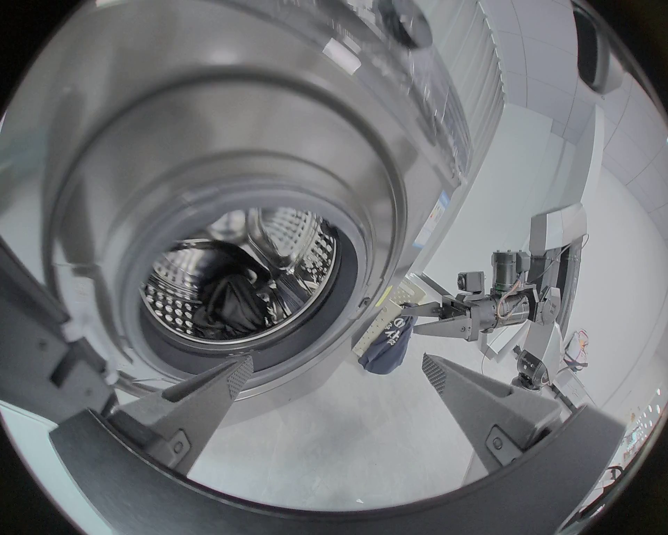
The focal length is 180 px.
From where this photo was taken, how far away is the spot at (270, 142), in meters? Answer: About 0.104 metres from the camera.
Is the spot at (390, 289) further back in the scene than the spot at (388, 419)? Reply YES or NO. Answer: NO
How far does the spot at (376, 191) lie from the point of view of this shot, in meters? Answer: 0.185 metres.
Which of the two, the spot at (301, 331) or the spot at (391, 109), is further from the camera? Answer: The spot at (301, 331), I'd say.
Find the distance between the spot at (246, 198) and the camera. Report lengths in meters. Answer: Roughly 0.111 metres from the viewpoint.
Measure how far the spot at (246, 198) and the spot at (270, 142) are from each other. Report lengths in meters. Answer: I'd say 0.041 metres.
